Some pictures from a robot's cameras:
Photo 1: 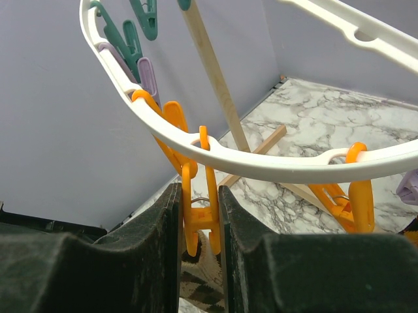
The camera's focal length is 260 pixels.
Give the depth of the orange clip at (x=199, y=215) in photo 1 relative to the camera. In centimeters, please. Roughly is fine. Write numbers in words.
Fourteen centimetres.
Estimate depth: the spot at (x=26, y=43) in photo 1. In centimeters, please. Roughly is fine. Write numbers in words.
Forty-five centimetres.
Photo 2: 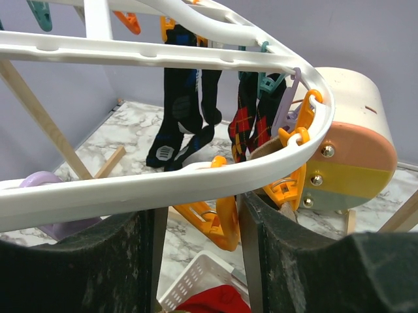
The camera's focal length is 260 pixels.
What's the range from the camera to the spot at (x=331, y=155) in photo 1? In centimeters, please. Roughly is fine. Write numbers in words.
Eleven centimetres.
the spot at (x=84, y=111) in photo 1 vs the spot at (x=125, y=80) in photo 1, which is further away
The spot at (x=84, y=111) in photo 1.
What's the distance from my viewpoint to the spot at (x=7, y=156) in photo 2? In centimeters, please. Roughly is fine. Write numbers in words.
Sixty-three centimetres.
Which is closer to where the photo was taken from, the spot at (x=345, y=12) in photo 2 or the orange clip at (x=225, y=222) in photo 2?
The orange clip at (x=225, y=222) in photo 2.
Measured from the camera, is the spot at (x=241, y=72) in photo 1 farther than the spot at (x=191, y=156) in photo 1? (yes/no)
Yes.
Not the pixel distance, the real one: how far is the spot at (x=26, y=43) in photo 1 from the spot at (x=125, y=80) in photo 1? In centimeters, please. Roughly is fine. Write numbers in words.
Forty-four centimetres.
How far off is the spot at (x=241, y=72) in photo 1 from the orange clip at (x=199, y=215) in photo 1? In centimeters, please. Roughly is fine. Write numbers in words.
Seventy centimetres.
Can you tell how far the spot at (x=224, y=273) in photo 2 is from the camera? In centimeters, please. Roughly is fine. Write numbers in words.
Forty-three centimetres.
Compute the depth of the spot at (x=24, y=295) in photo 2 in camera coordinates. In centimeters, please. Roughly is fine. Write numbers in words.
Four centimetres.
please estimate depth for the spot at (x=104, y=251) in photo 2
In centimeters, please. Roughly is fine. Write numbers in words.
Seven centimetres.
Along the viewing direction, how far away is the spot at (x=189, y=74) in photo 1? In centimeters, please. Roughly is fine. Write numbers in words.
Sixty-seven centimetres.
